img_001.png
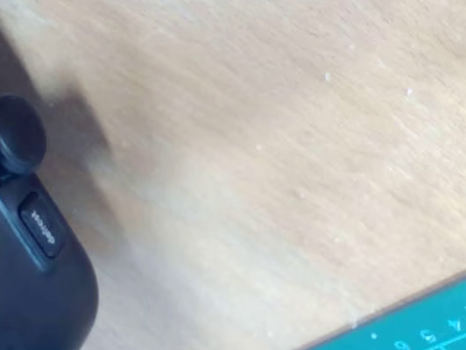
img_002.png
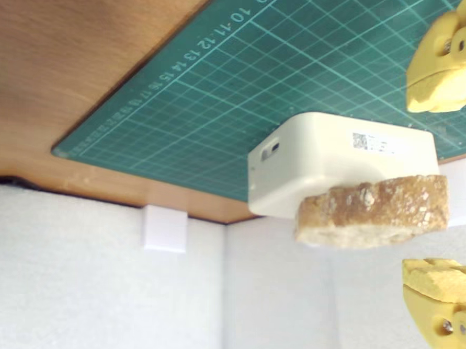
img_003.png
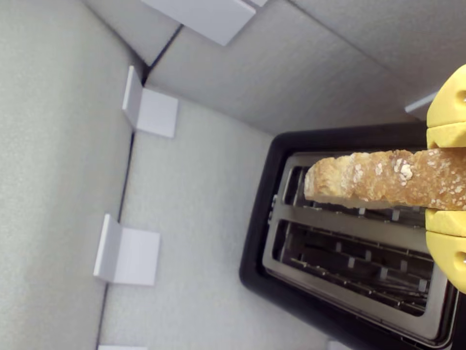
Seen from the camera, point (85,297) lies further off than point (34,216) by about 0.065 meters.
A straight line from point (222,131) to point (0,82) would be 0.344 meters long.
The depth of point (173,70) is 0.526 meters.
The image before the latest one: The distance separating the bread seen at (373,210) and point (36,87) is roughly 0.263 meters.
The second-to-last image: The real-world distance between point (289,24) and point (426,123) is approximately 0.181 meters.
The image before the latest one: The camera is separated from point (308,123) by 0.324 meters.
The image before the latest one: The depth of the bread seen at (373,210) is 0.275 meters.
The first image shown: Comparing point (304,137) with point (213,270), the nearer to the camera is point (304,137).
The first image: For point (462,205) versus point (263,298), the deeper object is point (263,298).
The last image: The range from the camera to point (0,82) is 0.313 meters.
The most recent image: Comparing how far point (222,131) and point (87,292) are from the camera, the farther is point (222,131).
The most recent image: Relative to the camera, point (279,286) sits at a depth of 0.427 meters.
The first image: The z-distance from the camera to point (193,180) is 0.317 meters.
